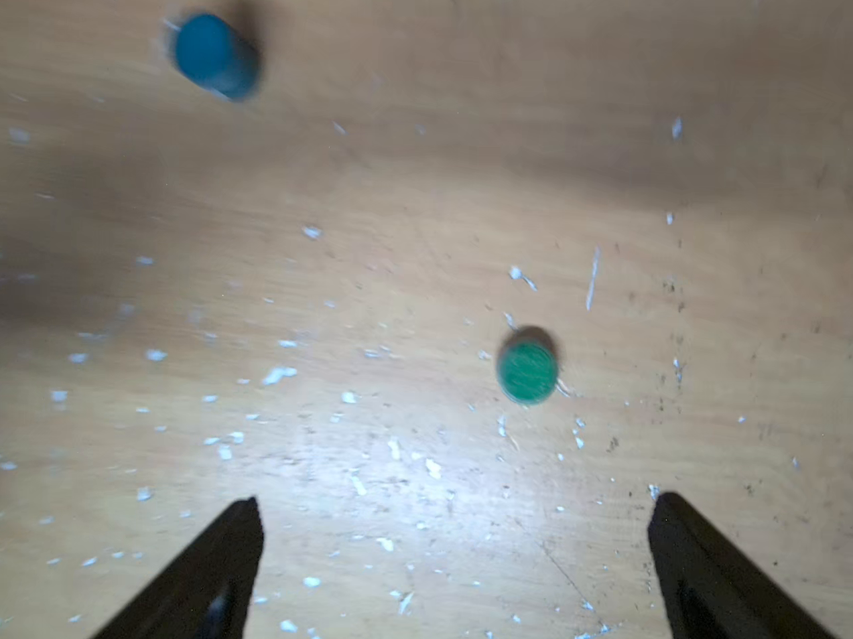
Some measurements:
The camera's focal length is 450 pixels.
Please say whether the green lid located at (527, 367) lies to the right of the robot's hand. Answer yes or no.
Yes
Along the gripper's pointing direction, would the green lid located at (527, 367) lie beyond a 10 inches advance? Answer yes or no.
No
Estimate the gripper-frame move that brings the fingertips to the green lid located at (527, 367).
1.7 inches right, 2.4 inches down, 5.0 inches forward
